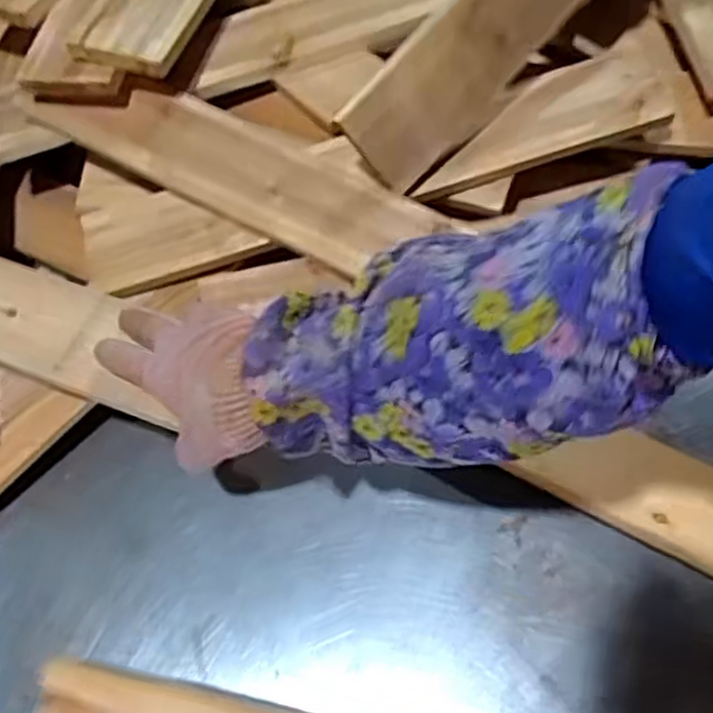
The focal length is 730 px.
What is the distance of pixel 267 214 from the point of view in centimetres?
60.5

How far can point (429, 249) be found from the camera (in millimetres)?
407

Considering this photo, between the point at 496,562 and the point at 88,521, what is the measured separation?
0.323 metres

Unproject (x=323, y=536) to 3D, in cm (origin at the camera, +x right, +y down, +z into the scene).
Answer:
(-2.2, 14.0, 56.9)

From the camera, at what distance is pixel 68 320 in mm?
602

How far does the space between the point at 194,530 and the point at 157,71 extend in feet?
1.201

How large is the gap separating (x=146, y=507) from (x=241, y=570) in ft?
0.323

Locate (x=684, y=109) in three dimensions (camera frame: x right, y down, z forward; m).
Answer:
(0.295, -0.221, 0.623)

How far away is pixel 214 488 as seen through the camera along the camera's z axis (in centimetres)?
60.2

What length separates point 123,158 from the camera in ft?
2.083

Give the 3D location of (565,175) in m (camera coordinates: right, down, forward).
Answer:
(0.199, -0.169, 0.668)

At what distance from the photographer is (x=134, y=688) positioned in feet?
1.626

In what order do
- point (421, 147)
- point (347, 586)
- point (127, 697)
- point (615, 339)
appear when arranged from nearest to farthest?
point (615, 339), point (127, 697), point (347, 586), point (421, 147)

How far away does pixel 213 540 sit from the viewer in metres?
0.583

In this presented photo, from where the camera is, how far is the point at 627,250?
305mm

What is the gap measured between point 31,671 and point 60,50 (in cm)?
47.4

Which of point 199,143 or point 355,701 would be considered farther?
point 199,143

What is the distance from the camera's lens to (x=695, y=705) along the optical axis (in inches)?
18.48

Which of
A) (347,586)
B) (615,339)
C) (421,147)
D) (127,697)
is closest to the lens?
(615,339)

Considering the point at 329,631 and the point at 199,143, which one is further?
the point at 199,143

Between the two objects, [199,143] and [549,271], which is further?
[199,143]

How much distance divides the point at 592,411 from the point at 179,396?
10.92 inches

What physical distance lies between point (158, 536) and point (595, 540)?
0.341 m
